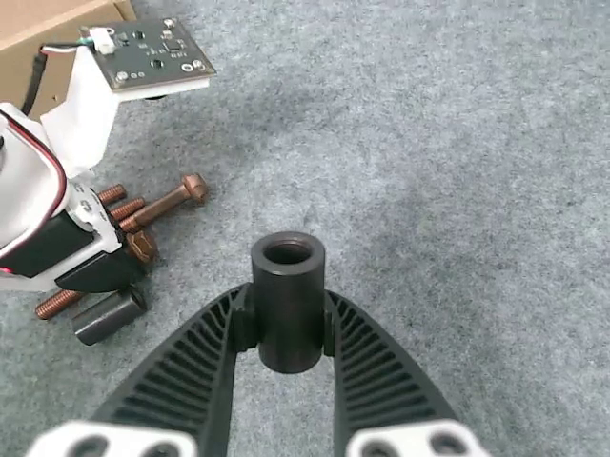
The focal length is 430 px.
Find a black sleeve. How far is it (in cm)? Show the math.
Pixel: (288, 276)
Endpoints: (251, 300), (324, 304)
Size in pixels = sqrt((324 - 251)^2 + (304 - 300)^2) = 73 px
Physical size: about 2.0 cm
Depth = focal length * physical size / size in pixels = 430 * 2.0 / 73 = 11.8 cm
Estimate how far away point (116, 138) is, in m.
0.297
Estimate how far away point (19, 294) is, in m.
0.256
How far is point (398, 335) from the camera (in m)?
0.222
